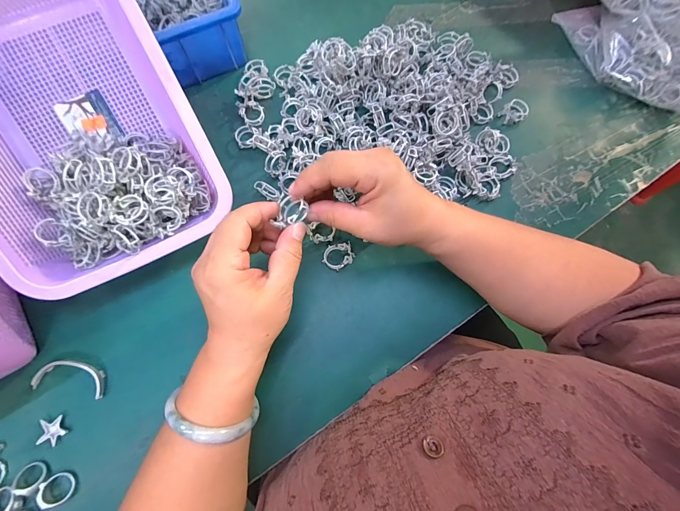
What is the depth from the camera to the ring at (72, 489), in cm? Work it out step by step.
Opposite edges: (36, 504), (75, 477)
Real size parallel to the image plane ≈ 4.0 cm
Size in the image = √((75 − 36)² + (504 − 477)²) = 47 px
Focal length ≈ 310 px
Depth = focal length × real size ÷ size in the image = 310 × 4.0 ÷ 47 = 26.4 cm
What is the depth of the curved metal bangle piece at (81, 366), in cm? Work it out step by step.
Opposite edges: (32, 376), (105, 388)
Real size parallel to the image plane ≈ 6.7 cm
Size in the image = √((105 − 32)² + (388 − 376)²) = 74 px
Depth = focal length × real size ÷ size in the image = 310 × 6.7 ÷ 74 = 28.1 cm
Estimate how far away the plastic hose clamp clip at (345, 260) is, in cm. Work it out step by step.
Opposite edges: (322, 256), (355, 256)
Real size parallel to the image plane ≈ 3.3 cm
Size in the image = 355 − 322 = 33 px
Depth = focal length × real size ÷ size in the image = 310 × 3.3 ÷ 33 = 31.0 cm
